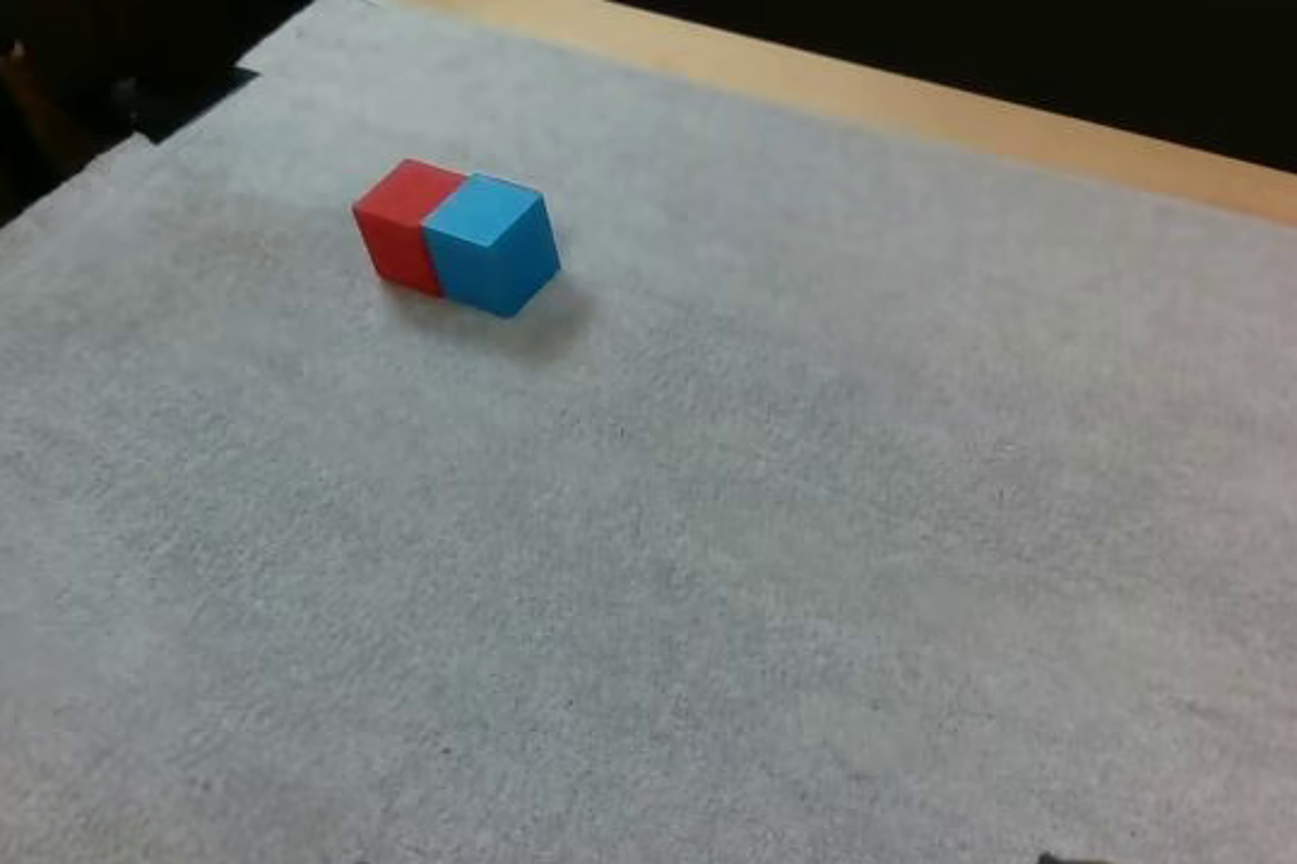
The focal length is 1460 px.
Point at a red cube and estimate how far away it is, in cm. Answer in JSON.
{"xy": [395, 208], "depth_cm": 63.4}
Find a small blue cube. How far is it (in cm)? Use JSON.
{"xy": [492, 244], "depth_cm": 60.8}
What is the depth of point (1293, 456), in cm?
52.1
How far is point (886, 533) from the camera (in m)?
0.530
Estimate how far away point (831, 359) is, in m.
0.590
